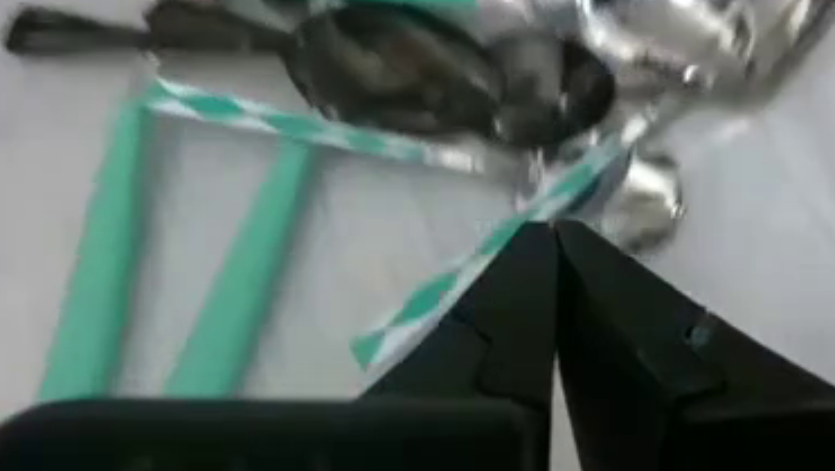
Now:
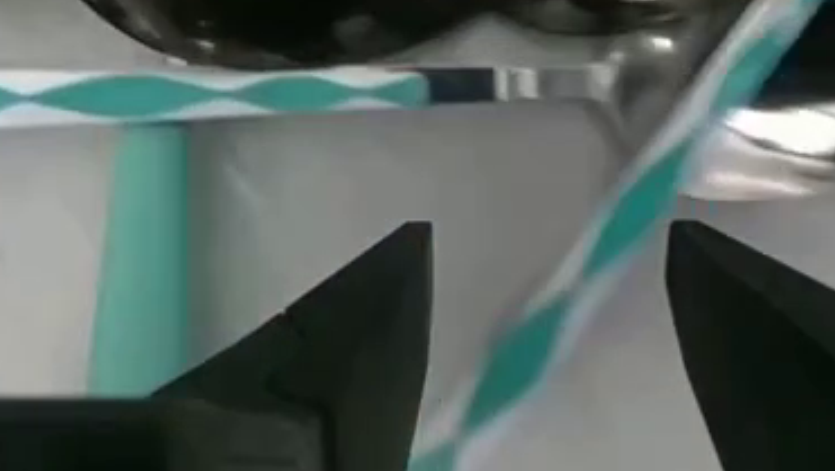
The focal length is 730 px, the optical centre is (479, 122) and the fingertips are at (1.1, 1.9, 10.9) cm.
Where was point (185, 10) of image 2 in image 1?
[331, 93]
